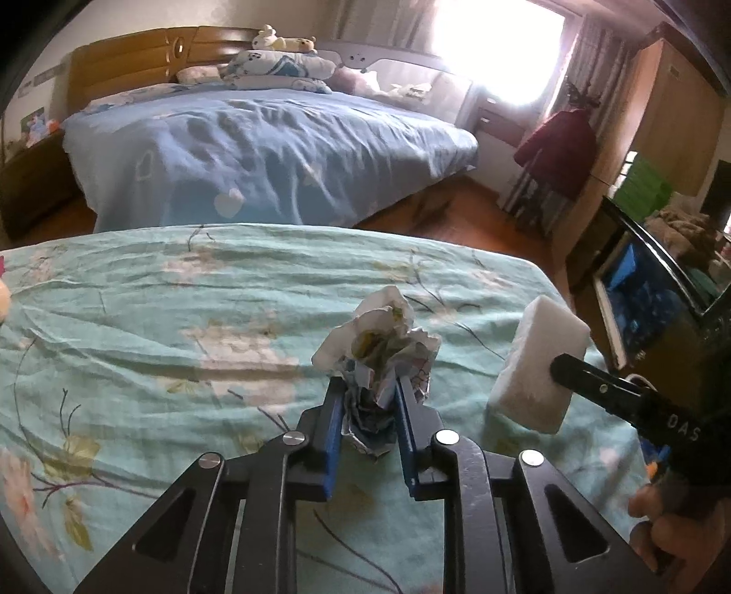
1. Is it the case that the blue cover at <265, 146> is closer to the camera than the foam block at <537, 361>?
no
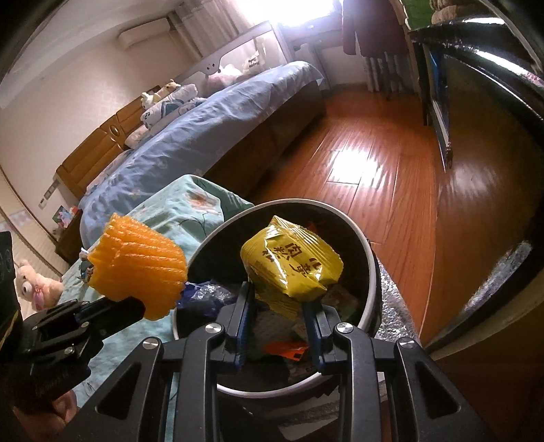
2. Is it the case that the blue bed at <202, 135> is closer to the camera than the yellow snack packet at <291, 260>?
no
